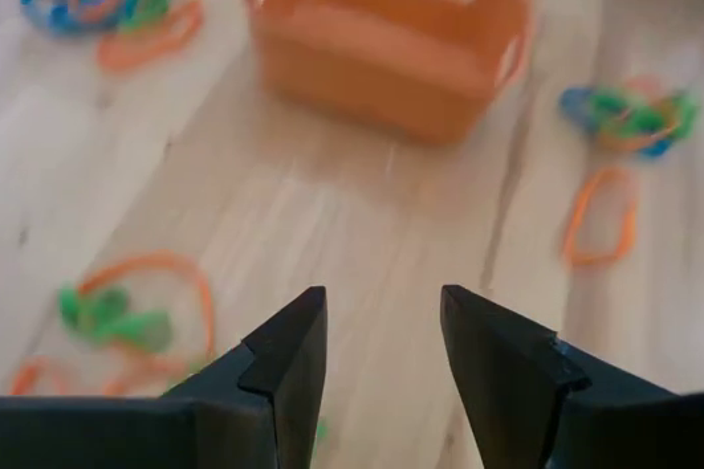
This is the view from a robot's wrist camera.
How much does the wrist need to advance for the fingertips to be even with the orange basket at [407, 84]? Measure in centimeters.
13.6 centimeters from the fingertips.
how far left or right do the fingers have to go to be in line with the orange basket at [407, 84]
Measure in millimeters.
23 millimeters to the right.
